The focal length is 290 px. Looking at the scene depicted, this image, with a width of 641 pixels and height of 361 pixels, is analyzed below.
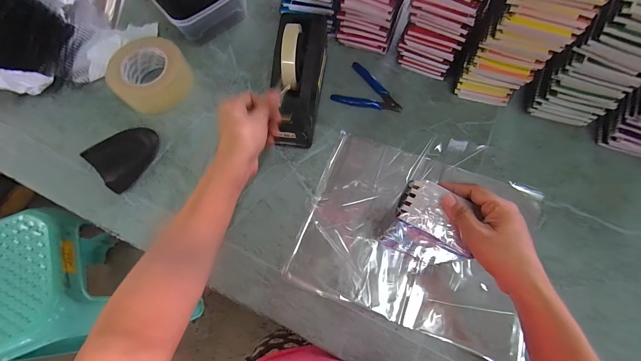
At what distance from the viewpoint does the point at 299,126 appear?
1.521ft

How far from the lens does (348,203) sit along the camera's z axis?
18.33 inches

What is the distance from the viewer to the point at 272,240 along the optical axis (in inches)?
17.81

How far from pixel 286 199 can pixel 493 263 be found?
11.74 inches

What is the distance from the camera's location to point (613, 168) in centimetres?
46.1

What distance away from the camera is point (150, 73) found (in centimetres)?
57.3

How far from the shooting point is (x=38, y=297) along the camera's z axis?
0.690 m

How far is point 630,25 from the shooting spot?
1.111 feet

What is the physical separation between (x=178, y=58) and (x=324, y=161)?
321 millimetres

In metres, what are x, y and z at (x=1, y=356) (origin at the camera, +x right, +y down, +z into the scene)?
(-0.744, 0.411, 0.683)

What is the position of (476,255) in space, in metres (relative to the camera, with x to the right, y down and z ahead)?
(0.154, 0.075, 0.290)

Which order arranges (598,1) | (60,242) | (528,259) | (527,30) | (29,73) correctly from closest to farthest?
1. (528,259)
2. (598,1)
3. (527,30)
4. (29,73)
5. (60,242)

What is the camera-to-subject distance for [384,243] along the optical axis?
0.438 m

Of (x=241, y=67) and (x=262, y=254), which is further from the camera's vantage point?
(x=241, y=67)

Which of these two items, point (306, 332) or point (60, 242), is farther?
point (60, 242)

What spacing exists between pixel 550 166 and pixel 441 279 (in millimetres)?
262

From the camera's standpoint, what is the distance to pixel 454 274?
421 mm

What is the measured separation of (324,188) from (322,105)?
159 millimetres

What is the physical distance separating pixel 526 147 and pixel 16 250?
45.08 inches

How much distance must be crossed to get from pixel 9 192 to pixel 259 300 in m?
1.561

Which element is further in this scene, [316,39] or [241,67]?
[241,67]

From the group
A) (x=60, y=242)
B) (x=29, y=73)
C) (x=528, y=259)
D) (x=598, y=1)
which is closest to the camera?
(x=528, y=259)

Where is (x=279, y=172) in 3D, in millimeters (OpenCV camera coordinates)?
(-68, -13, 487)
